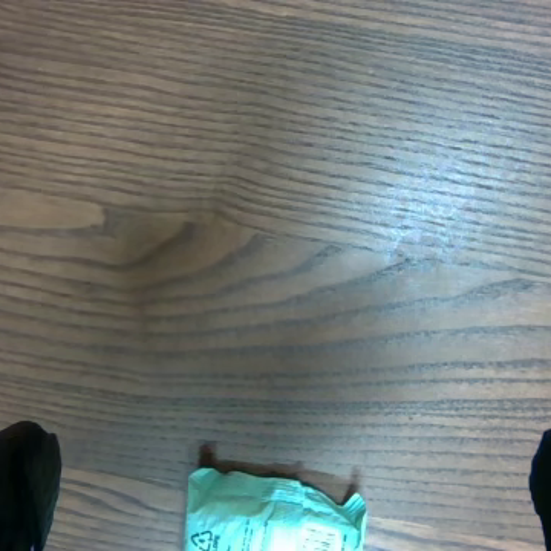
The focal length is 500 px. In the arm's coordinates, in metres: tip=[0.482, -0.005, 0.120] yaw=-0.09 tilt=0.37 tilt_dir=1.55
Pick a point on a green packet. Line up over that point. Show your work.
Green packet: pixel (253, 513)
Spot straight below the gripper: (293, 328)
Gap right in the picture: about -0.015 m
Gap up in the picture: about -0.077 m
Picture right, in the arm's axes = (cos(yaw), sin(yaw)) = (cos(-0.09), sin(-0.09)) = (0.996, -0.090)
Picture up, in the arm's axes = (-sin(yaw), cos(yaw)) = (0.090, 0.996)
Move = gap right * picture right + gap up * picture up = -0.015 * (0.996, -0.090) + (-0.077) * (0.090, 0.996) = (-0.022, -0.075) m
Target = tip + move = (0.482, -0.005) + (-0.022, -0.075) = (0.460, -0.080) m
Length of the move = sqrt((-0.022)^2 + (-0.075)^2) = 0.078 m
Lined up before the move (within 0.02 m)? 0.078 >= 0.02, so no
